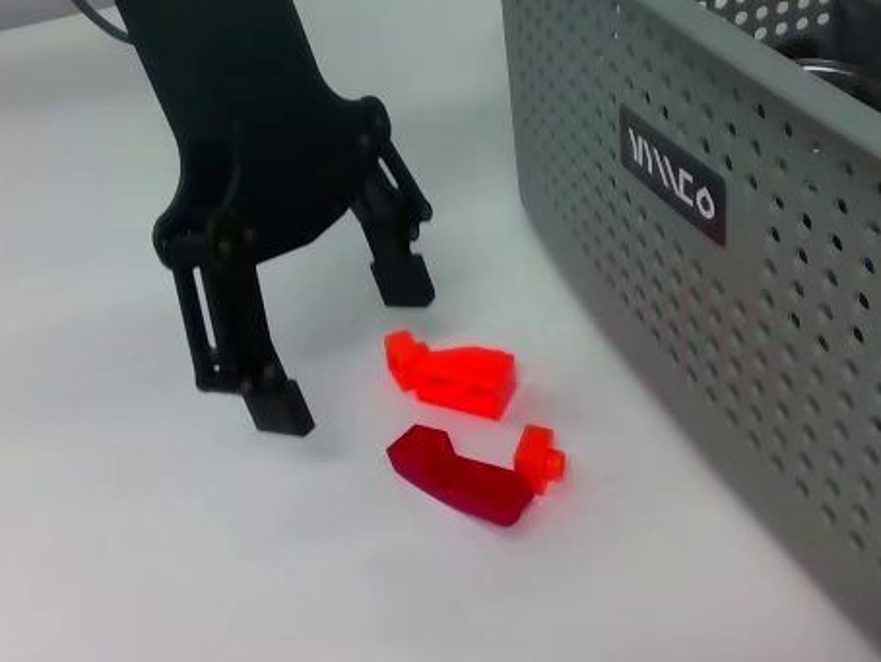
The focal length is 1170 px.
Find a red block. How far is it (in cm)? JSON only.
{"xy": [489, 492], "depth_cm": 37.0}
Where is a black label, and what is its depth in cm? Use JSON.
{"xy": [691, 187], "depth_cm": 31.8}
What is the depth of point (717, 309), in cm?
33.0
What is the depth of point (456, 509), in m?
0.38
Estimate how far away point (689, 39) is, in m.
0.29
